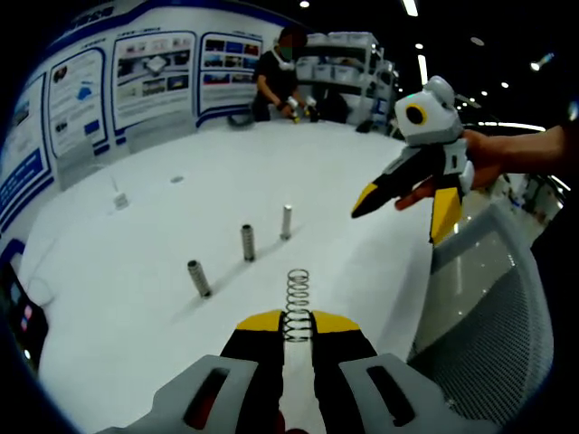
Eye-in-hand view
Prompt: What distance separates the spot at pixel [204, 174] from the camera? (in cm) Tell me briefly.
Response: Roughly 47.5 centimetres from the viewpoint.

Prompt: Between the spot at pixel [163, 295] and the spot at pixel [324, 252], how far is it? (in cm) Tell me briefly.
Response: Around 23.6 centimetres, point to point.

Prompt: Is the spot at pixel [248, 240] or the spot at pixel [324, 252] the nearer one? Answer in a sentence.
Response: I'd say the spot at pixel [248, 240].

